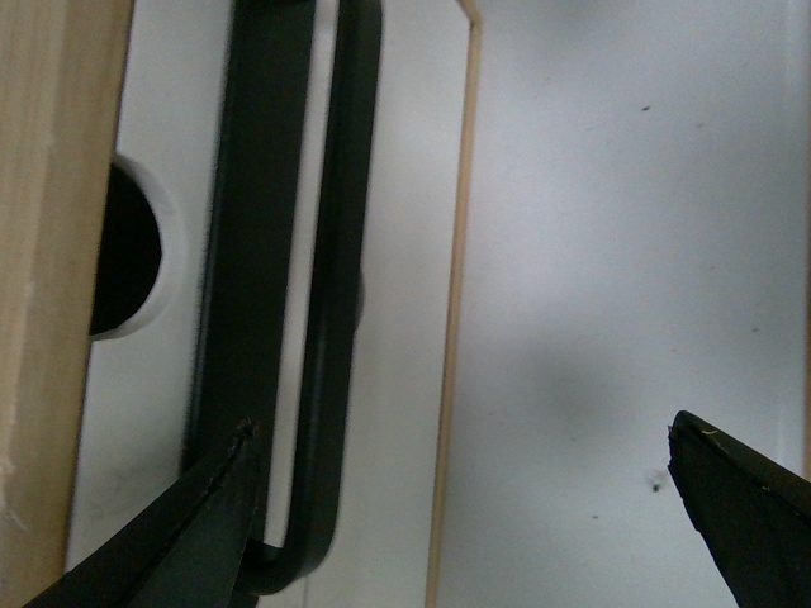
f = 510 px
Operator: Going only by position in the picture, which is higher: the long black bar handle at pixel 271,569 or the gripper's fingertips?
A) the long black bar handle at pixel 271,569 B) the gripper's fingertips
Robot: B
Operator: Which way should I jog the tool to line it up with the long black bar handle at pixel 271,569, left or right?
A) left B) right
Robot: A
